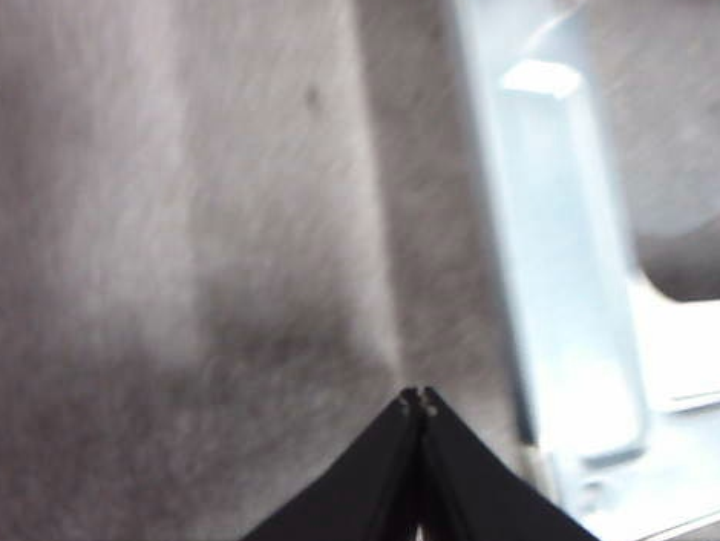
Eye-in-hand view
the lowered oven door located at x=561, y=360 depth estimate - 119 millimeters
point x=9, y=348-to-point x=455, y=104 depth gap - 58 millimeters
depth at point x=541, y=71 - 132 millimeters
distance the lowered oven door located at x=561, y=360 to point x=328, y=278 - 55 millimeters
point x=9, y=348 to point x=343, y=144 dist - 79 millimeters
point x=201, y=111 distance from viewpoint - 147 millimeters
point x=343, y=144 depth value - 161 millimeters
camera range to point x=328, y=278 - 152 millimeters
